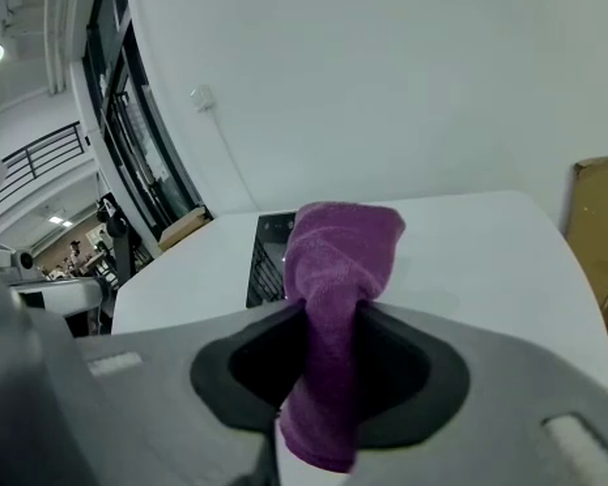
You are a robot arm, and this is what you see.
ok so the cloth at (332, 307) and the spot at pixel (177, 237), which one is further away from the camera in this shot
The spot at pixel (177, 237).
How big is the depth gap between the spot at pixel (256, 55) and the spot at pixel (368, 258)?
Approximately 32.6 cm.
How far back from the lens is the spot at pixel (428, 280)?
Approximately 20.0 cm.
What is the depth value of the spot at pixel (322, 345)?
Approximately 10.3 cm.
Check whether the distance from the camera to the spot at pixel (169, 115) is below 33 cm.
No.
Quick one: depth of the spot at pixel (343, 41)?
Approximately 31.5 cm.
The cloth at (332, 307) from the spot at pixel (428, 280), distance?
Approximately 16.0 cm.
